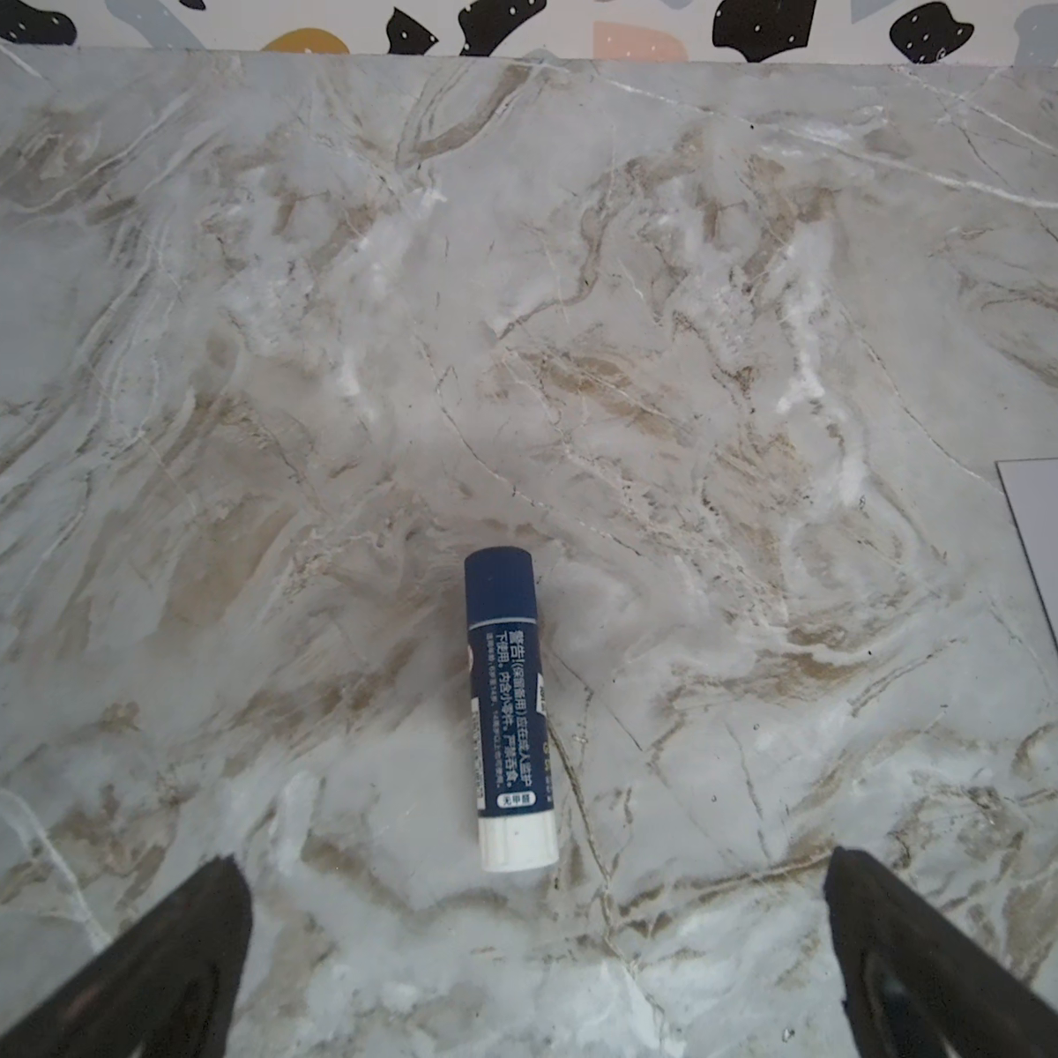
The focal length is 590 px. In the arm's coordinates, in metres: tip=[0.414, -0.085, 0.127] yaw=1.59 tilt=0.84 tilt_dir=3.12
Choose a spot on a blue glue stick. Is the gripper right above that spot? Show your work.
Blue glue stick: at (507, 685)
Going straight down, the gripper lands at: (519, 855)
Gap right in the picture ≈ -0.004 m
Gap up in the picture ≈ 0.047 m
Picture right, in the arm's axes = (cos(yaw), sin(yaw)) = (cos(1.59), sin(1.59)) = (-0.019, 1.000)
Picture up, in the arm's axes = (-sin(yaw), cos(yaw)) = (-1.000, -0.019)
Move = gap right × picture right + gap up × picture up = -0.004 × (-0.019, 1.000) + 0.047 × (-1.000, -0.019) = (-0.047, -0.005) m
New position = tip + move = (0.414, -0.085) + (-0.047, -0.005) = (0.367, -0.090) m
Distance to move = √((-0.047)² + (-0.005)²) = 0.047 m
Lined up (within 0.02 m)? 0.047 ≥ 0.02, so no
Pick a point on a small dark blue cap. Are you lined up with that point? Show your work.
Small dark blue cap: at (501, 567)
Going straight down, the gripper lands at: (519, 855)
Gap right in the picture ≈ -0.007 m
Gap up in the picture ≈ 0.085 m
Picture right, in the arm's axes = (cos(yaw), sin(yaw)) = (cos(1.59), sin(1.59)) = (-0.019, 1.000)
Picture up, in the arm's axes = (-sin(yaw), cos(yaw)) = (-1.000, -0.019)
Move = gap right × picture right + gap up × picture up = -0.007 × (-0.019, 1.000) + 0.085 × (-1.000, -0.019) = (-0.085, -0.009) m
New position = tip + move = (0.414, -0.085) + (-0.085, -0.009) = (0.329, -0.094) m
Distance to move = √((-0.085)² + (-0.009)²) = 0.085 m
Lined up (within 0.02 m)? 0.085 ≥ 0.02, so no
